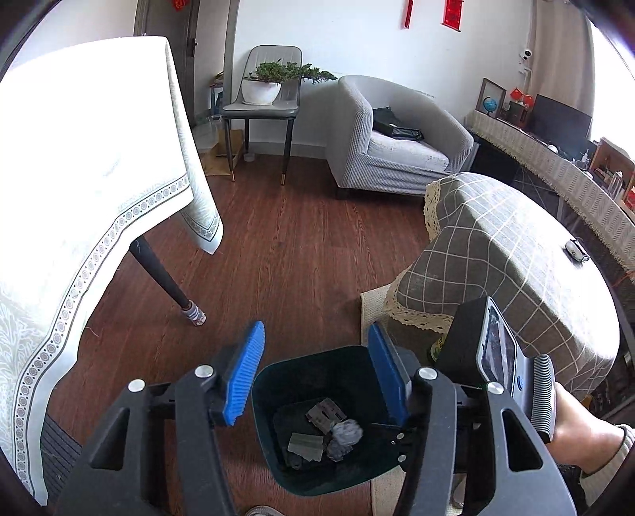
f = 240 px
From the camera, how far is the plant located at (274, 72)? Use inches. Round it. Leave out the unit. 36
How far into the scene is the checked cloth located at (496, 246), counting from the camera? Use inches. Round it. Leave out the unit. 9
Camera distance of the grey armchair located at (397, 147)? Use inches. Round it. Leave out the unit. 40
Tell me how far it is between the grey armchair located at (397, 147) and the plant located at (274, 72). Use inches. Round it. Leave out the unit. 28
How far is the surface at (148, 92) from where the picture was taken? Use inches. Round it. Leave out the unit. 8
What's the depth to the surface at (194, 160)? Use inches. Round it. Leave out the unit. 14
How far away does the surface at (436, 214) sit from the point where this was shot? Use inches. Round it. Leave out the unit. 15
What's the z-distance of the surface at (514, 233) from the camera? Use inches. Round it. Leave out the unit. 11
